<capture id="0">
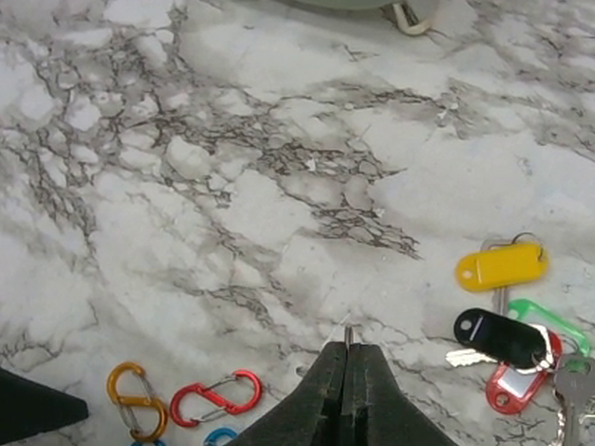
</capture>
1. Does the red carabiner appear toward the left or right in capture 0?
left
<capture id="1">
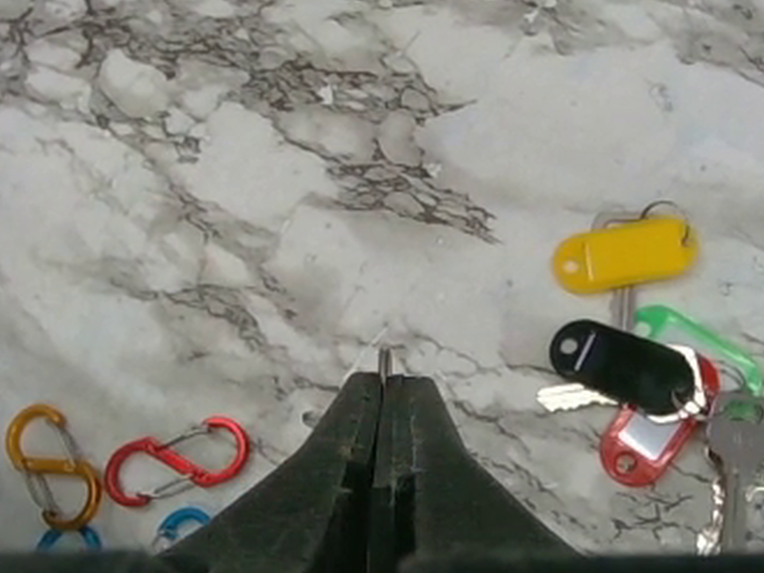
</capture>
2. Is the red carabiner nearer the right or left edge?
left
